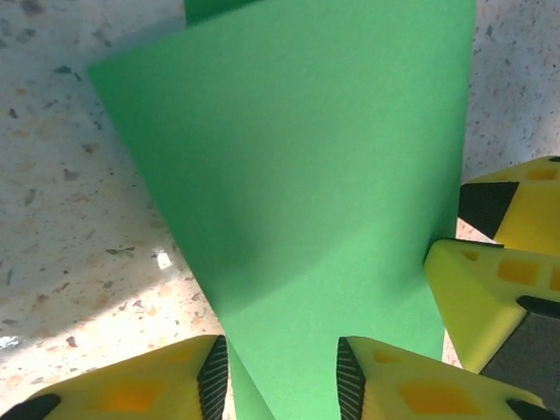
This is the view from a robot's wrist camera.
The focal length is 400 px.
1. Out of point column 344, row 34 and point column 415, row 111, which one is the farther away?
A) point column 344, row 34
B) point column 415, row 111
B) point column 415, row 111
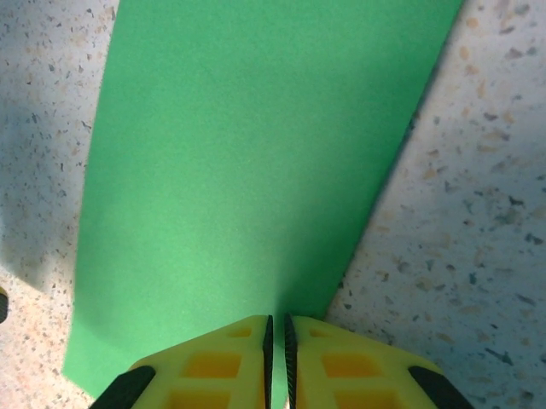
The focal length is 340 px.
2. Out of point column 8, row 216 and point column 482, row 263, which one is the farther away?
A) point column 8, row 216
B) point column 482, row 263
A) point column 8, row 216
